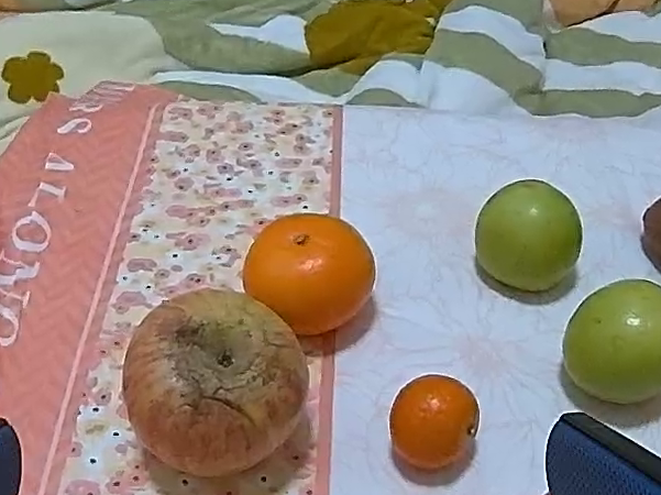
Prompt: In standard image coordinates, is the x value of the green apple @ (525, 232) greater than half the image width?
Response: yes

Prompt: A crop window starts centred on the image; to move it farther from the green apple, should it slide right or left?
Response: left

